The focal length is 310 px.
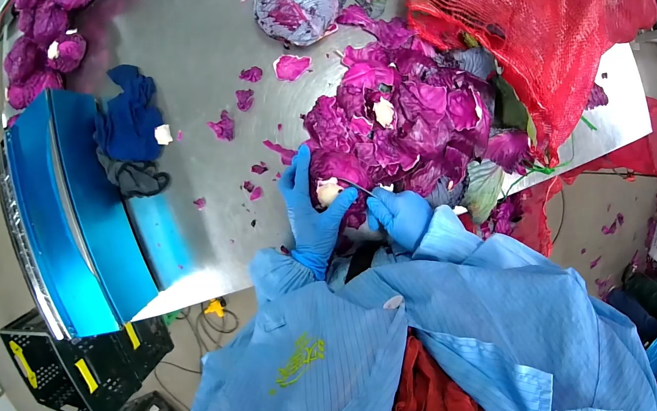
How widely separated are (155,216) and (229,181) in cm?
18.9

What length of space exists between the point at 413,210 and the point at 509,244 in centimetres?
14.8

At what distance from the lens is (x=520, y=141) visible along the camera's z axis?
1.461 feet

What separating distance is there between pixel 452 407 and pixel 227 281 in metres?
0.502

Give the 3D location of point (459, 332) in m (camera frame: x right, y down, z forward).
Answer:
(0.102, 0.098, 0.210)

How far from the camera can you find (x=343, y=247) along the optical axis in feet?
1.805

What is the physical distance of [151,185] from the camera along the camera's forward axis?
20.98 inches

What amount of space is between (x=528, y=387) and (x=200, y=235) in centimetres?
56.7

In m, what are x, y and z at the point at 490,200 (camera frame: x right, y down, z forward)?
(0.296, -0.013, 0.508)

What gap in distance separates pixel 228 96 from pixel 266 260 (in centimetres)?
30.8

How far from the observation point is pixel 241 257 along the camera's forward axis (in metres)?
0.558

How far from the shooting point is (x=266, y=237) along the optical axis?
1.816 feet

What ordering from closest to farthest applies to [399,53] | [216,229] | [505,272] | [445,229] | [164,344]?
1. [505,272]
2. [445,229]
3. [399,53]
4. [216,229]
5. [164,344]

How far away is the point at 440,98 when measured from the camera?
43.3 centimetres

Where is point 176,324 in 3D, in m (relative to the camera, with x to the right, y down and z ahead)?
(-0.814, 0.630, 1.420)

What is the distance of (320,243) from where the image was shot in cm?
41.7

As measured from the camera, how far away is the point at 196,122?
529mm

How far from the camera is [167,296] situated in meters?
0.576

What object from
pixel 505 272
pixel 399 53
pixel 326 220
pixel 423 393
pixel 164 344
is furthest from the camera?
pixel 164 344

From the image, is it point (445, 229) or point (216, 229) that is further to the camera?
point (216, 229)

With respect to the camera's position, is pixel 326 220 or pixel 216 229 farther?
pixel 216 229

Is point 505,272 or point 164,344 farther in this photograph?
point 164,344

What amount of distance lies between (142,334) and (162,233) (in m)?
0.717
